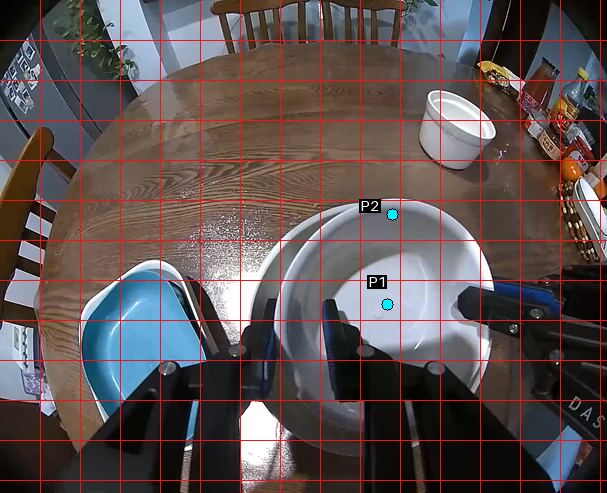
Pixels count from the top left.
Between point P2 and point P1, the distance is 5.8 cm.
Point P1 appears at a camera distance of 13.6 cm.
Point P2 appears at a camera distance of 11.1 cm.
